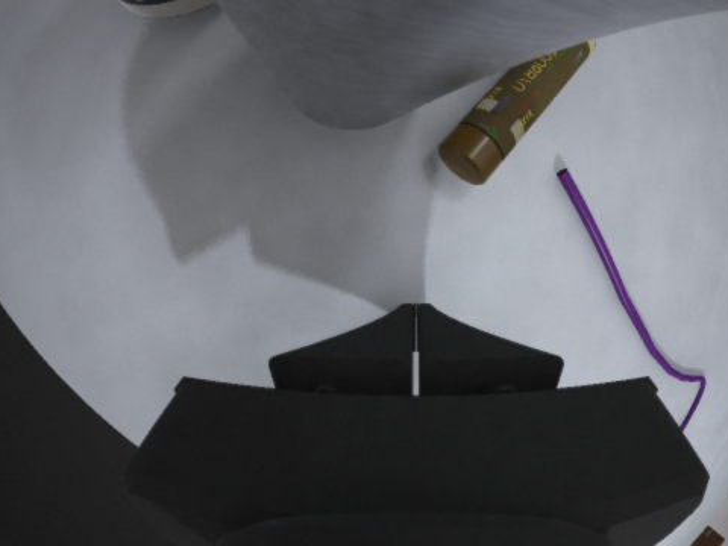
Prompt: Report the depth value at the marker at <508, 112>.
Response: 87mm

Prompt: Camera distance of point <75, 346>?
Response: 101mm

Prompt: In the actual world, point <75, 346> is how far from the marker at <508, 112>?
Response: 176mm

